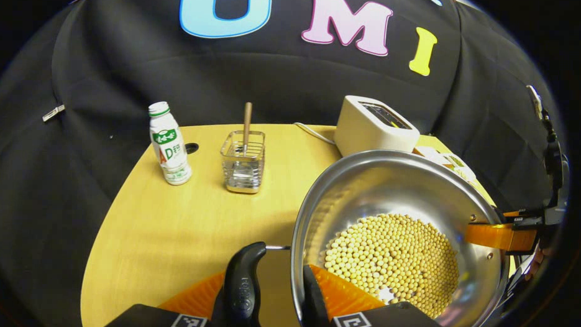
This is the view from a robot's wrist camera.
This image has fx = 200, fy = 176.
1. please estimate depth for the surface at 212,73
It's 57.9 cm away.
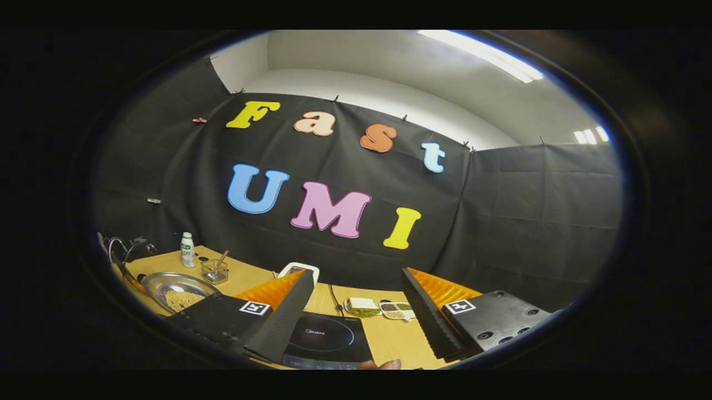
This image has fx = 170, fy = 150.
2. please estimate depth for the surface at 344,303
It's 62.7 cm away.
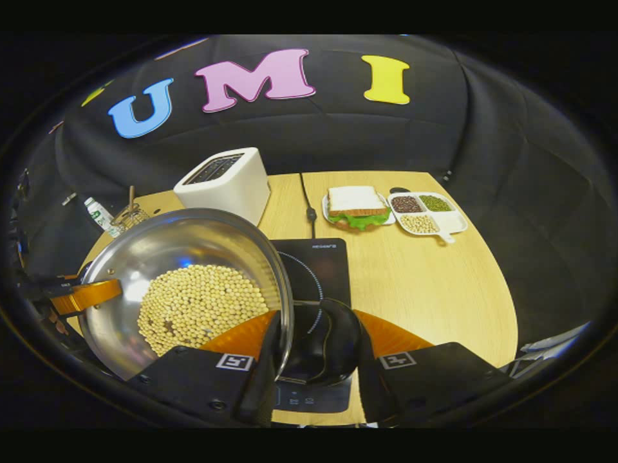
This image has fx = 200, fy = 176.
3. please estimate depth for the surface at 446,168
It's 63.1 cm away.
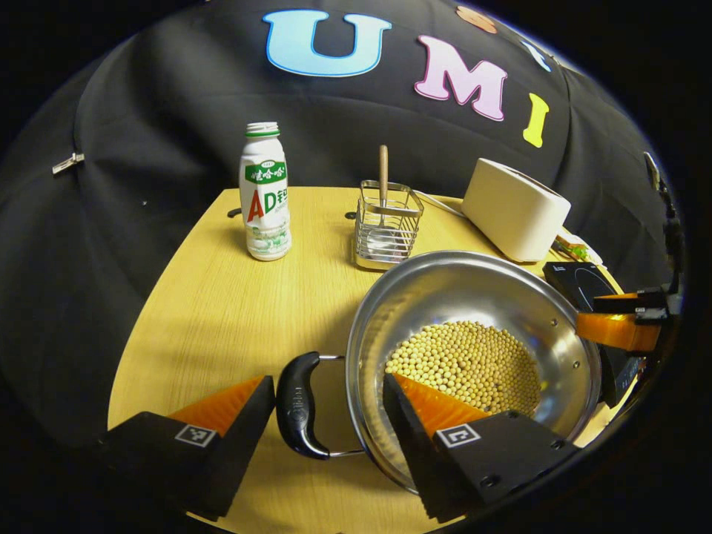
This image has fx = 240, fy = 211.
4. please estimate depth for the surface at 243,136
It's 44.4 cm away.
